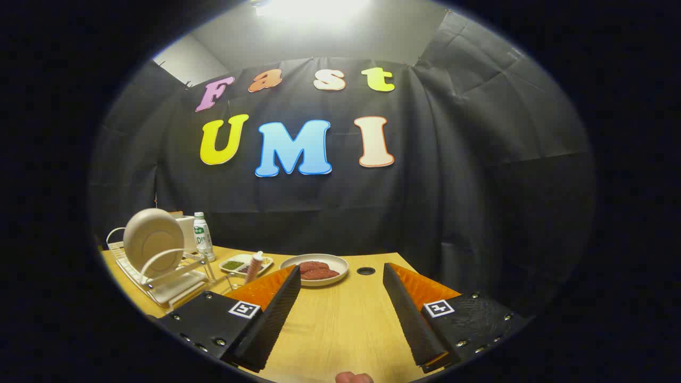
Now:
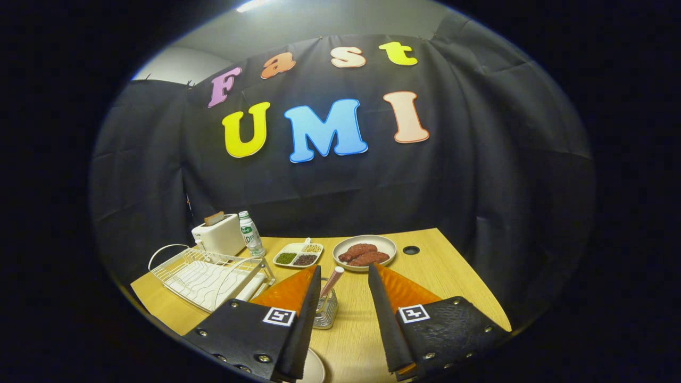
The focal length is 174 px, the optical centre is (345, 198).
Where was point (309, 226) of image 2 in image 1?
[263, 241]
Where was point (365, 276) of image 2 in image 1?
[308, 291]
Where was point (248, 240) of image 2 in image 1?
[199, 241]
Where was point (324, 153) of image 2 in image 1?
[289, 170]
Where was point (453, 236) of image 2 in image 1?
[416, 262]
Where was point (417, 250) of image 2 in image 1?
[372, 271]
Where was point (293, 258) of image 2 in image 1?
[240, 266]
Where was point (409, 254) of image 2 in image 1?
[363, 274]
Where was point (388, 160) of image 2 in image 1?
[350, 183]
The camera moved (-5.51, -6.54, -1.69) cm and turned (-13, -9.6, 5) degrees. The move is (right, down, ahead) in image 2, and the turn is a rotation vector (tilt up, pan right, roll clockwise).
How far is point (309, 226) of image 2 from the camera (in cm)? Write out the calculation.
Match in image 1: (263, 241)
Lens distortion: too large to triangulate
Depth ≈ 80.0 cm
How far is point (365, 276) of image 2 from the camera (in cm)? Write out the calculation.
Match in image 1: (308, 291)
Lens distortion: too large to triangulate
Depth ≈ 41.4 cm
